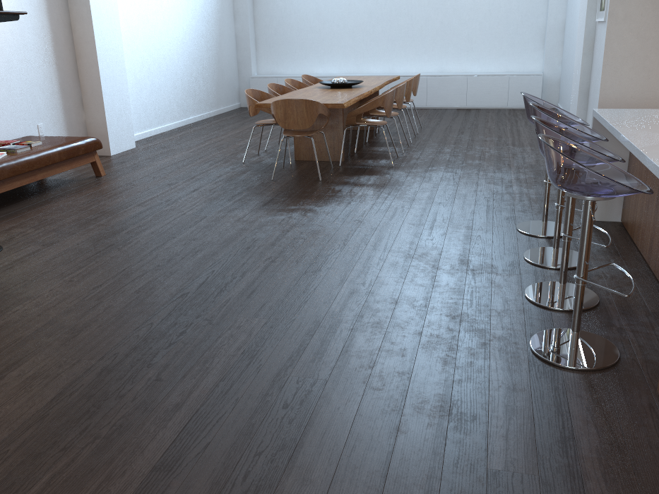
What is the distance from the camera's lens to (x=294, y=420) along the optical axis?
2510 millimetres

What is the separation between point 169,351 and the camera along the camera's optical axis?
308 centimetres

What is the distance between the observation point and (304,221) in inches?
200

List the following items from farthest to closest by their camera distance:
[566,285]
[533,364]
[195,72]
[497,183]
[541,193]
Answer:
[195,72] > [497,183] > [541,193] > [566,285] > [533,364]

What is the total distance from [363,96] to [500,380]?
5135 millimetres

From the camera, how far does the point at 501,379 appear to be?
9.04 ft

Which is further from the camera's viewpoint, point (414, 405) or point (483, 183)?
point (483, 183)

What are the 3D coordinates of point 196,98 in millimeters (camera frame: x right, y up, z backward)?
(-2339, 2605, -10946)

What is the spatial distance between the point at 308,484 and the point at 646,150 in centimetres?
232

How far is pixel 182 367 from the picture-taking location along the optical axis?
2.93 m

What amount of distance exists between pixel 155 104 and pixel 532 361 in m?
8.13

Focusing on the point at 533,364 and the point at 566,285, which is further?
the point at 566,285

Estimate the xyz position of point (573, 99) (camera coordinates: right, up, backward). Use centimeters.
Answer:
(267, 162, -682)

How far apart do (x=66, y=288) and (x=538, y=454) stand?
291 cm

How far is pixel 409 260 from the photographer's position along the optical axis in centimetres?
419

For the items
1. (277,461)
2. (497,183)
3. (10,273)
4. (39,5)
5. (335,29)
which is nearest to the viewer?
(277,461)

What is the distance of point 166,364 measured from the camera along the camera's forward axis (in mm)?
2957

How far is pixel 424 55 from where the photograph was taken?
12.0 metres

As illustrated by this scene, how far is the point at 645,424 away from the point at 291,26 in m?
11.4

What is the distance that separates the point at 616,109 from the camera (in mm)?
4597

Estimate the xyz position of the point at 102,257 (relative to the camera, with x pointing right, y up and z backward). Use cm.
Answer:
(-160, -7, -440)

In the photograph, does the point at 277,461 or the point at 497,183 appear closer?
the point at 277,461

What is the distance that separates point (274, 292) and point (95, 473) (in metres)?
1.66
